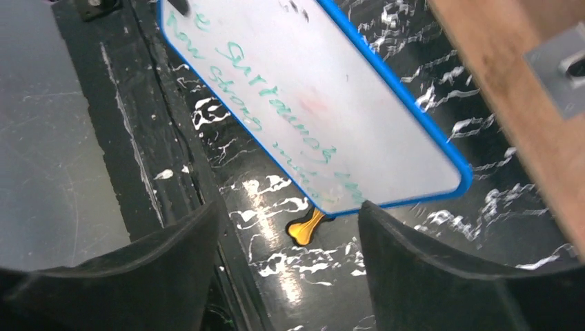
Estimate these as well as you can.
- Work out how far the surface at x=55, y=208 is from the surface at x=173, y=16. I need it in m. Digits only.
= 0.357
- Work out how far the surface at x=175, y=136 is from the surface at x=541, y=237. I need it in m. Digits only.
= 0.514
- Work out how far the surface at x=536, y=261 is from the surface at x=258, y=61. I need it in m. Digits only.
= 0.415
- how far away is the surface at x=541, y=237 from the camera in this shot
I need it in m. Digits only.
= 0.377
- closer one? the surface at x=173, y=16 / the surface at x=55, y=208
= surface at x=173, y=16
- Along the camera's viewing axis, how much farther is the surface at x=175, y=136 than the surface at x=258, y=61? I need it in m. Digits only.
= 0.188
